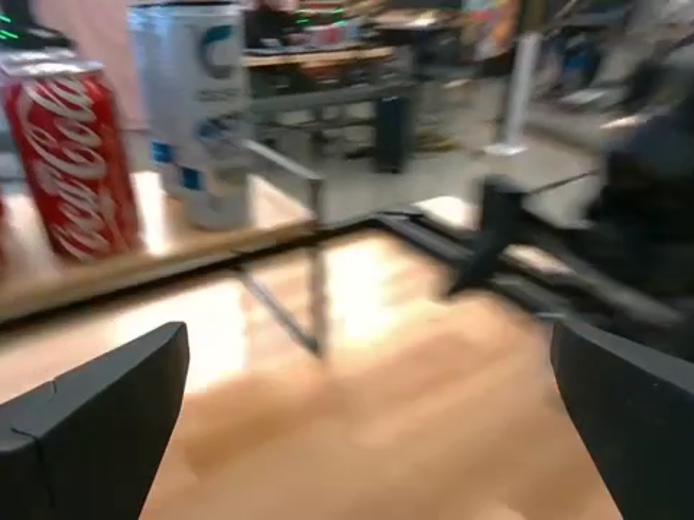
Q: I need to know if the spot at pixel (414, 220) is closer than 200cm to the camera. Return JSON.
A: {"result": true}
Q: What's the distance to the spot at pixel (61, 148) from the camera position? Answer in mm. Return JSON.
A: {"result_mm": 269}
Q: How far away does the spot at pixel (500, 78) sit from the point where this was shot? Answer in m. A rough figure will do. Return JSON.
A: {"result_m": 4.85}
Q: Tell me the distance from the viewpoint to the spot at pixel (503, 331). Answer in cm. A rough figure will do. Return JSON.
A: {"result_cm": 50}
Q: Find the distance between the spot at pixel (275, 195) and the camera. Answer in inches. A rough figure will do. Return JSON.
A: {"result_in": 17}
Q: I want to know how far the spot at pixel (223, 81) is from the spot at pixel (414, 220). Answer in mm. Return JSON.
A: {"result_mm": 448}
